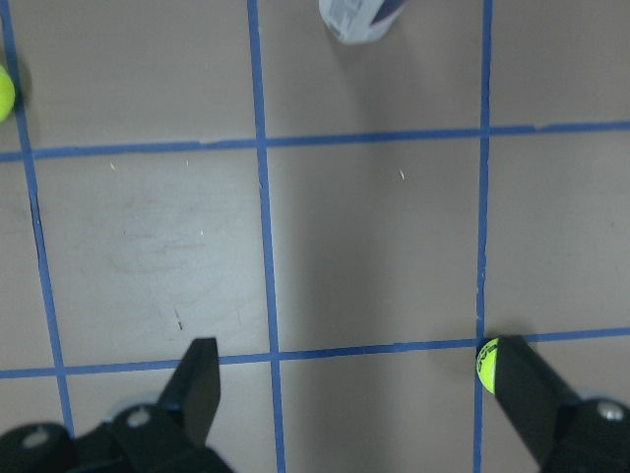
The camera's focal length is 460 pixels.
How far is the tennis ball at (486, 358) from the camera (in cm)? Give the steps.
Actual span ≈ 4.9 cm
Edges: (484, 387), (488, 341)
Span in the image = √((488 − 484)² + (387 − 341)²) = 46 px
Depth = focal length × actual span ÷ span in the image = 460 × 4.9 ÷ 46 = 49.0 cm
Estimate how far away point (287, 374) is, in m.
0.530
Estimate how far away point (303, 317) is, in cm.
51.9
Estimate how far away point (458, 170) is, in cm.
50.0
